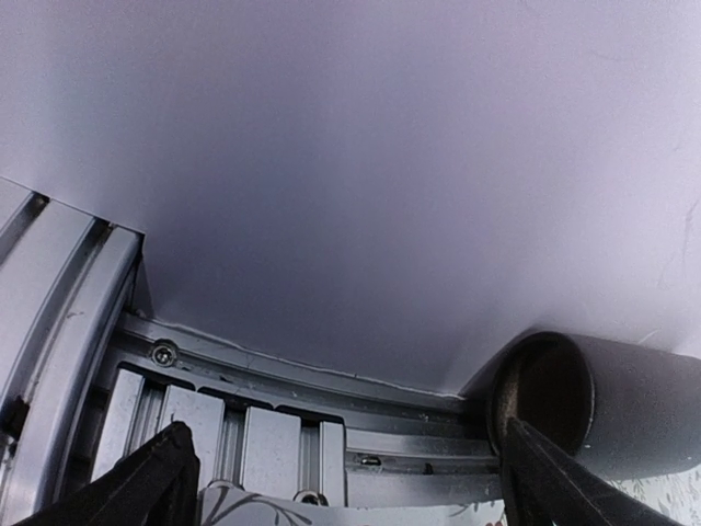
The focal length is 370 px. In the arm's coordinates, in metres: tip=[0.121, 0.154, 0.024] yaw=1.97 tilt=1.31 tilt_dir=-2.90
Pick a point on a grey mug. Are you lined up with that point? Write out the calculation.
Grey mug: at (592, 400)
Spot straight below the gripper: (312, 465)
Error right in the image ≈ 0.098 m
Error up in the image ≈ 0.017 m
Image right, in the arm's axes = (cos(yaw), sin(yaw)) = (cos(1.97), sin(1.97)) = (-0.389, 0.921)
Image up, in the arm's axes = (-sin(yaw), cos(yaw)) = (-0.921, -0.389)
Move = error right * image right + error up * image up = 0.098 * (-0.389, 0.921) + 0.017 * (-0.921, -0.389) = (-0.054, 0.084) m
Goal = tip + move = (0.121, 0.154) + (-0.054, 0.084) = (0.067, 0.238) m
Length of the move = sqrt((-0.054)^2 + 0.084^2) = 0.100 m
Lined up (within 0.02 m)? 0.100 >= 0.02, so no
